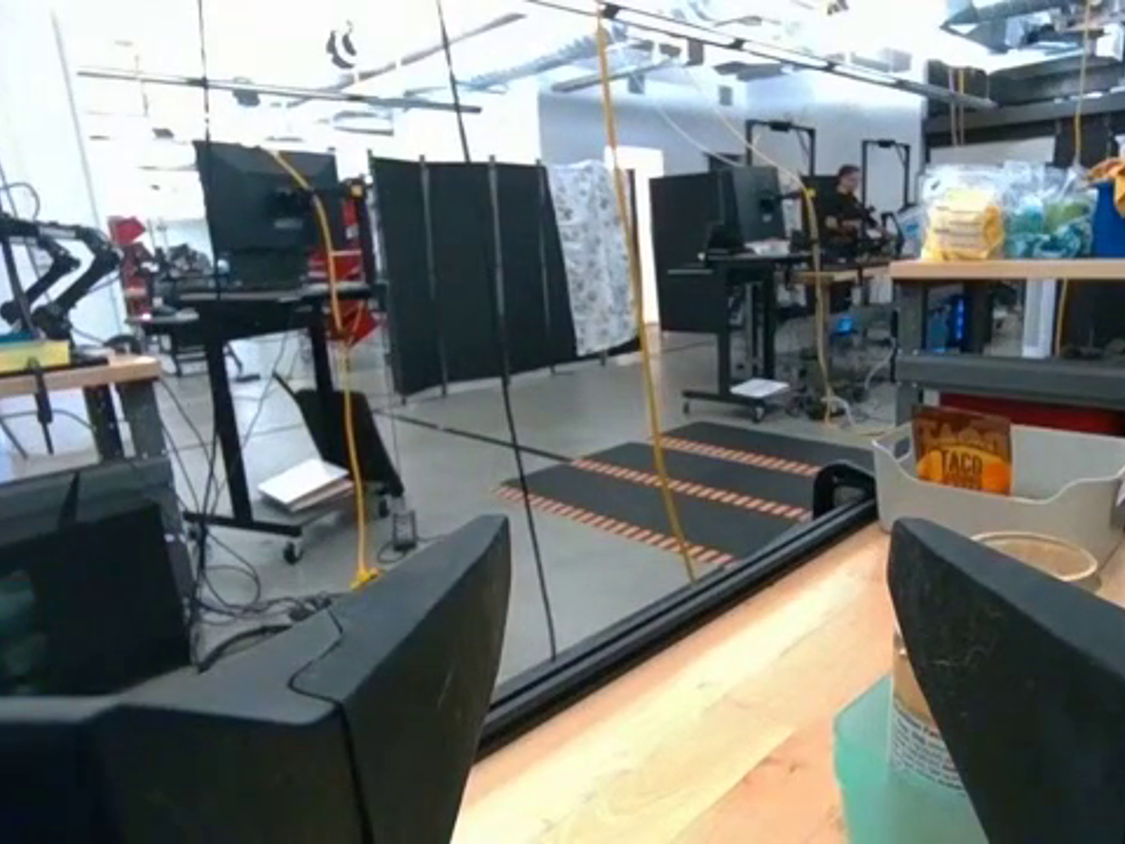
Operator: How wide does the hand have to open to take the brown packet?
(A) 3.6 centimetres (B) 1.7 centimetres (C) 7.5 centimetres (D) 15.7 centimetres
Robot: (C) 7.5 centimetres
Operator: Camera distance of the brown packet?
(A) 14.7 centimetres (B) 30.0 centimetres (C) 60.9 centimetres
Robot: (C) 60.9 centimetres
